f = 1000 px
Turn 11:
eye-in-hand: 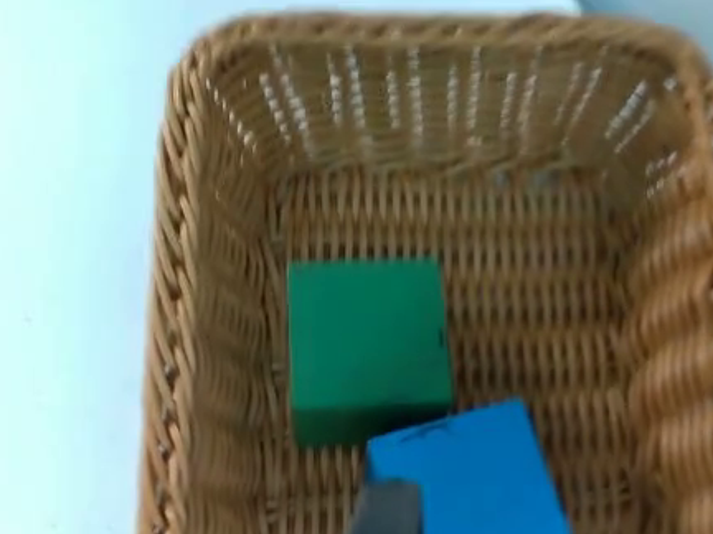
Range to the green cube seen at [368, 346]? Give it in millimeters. around 313 millimetres
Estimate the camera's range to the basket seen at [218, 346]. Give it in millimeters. around 333 millimetres
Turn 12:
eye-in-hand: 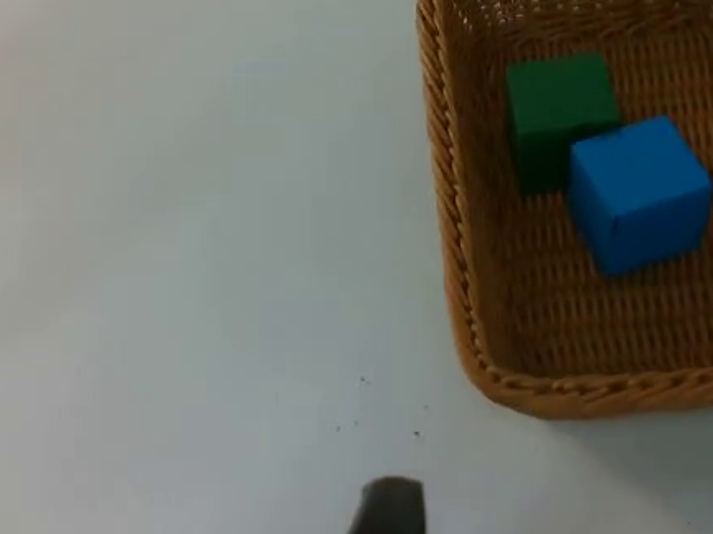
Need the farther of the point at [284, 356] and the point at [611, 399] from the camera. the point at [284, 356]
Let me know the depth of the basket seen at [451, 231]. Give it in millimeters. around 463 millimetres
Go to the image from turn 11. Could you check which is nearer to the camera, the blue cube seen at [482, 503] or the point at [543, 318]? the blue cube seen at [482, 503]
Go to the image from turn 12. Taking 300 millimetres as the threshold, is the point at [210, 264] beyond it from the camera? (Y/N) Y
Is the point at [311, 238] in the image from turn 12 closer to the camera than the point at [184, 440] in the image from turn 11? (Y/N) N
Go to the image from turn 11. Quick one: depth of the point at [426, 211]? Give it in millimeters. around 390 millimetres
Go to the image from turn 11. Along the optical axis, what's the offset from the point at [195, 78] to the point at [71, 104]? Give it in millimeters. around 73 millimetres
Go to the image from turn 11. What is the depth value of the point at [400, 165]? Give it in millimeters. around 392 millimetres
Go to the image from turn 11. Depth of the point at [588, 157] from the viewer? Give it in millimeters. around 389 millimetres
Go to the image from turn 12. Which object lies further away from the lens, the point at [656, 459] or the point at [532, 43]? the point at [532, 43]
